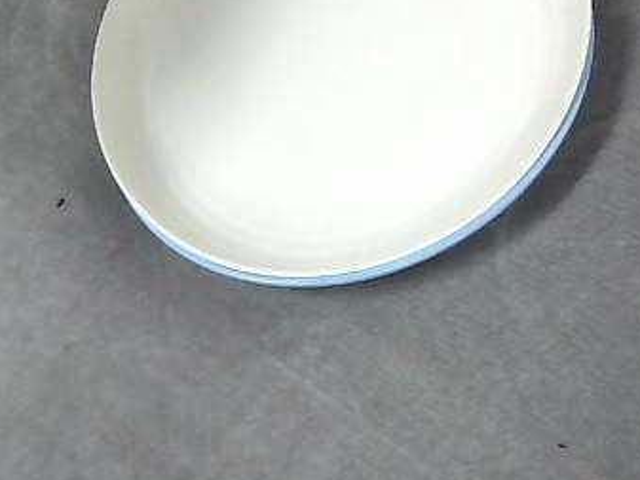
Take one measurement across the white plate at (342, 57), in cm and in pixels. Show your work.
Physical span ≈ 20.2 cm
Edge pixels: (94, 76), (587, 76)
Span in the image = 587 − 94 = 493 px
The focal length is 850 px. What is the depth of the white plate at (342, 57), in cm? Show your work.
Depth = focal length × physical span / span in the image = 850 × 20.2 / 493 = 34.8 cm
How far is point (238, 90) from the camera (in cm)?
38.5
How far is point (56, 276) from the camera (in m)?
0.394
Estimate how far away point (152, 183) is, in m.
0.370
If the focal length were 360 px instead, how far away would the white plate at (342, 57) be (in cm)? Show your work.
Depth = focal length × physical span / span in the image = 360 × 20.2 / 493 = 14.8 cm
